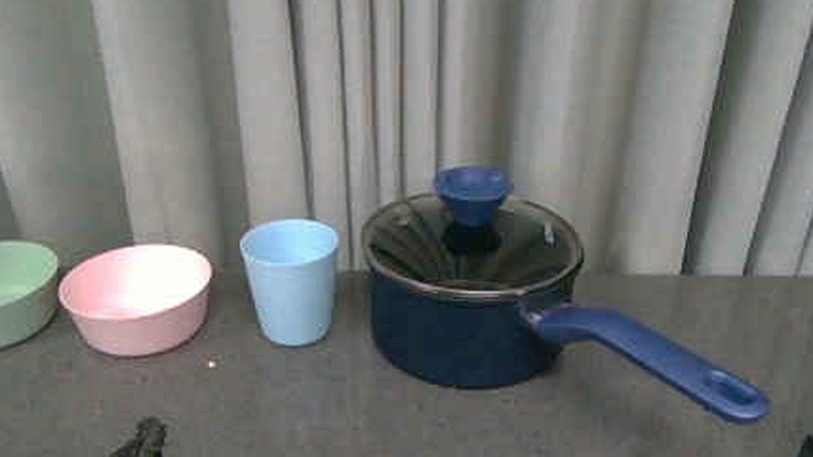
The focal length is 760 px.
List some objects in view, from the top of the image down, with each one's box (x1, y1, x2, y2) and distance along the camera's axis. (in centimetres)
1. dark blue saucepan: [362, 168, 771, 423], 54.1 cm
2. light blue cup: [240, 219, 339, 347], 57.6 cm
3. pink bowl: [59, 244, 213, 356], 67.5 cm

